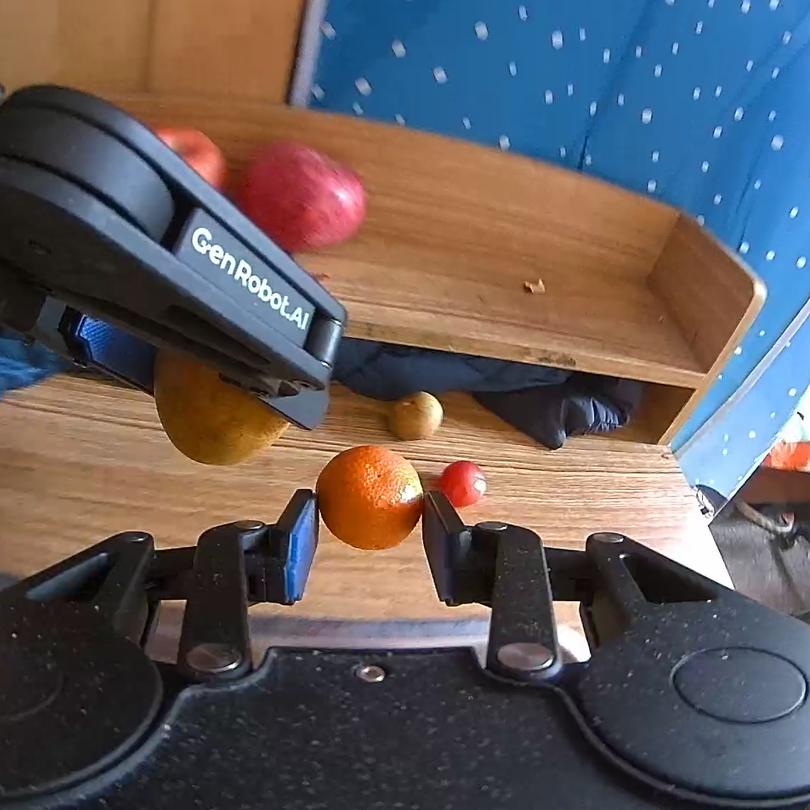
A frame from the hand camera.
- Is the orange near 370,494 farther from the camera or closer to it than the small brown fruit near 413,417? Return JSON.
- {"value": "closer"}
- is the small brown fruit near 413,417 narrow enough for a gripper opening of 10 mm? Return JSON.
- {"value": false}
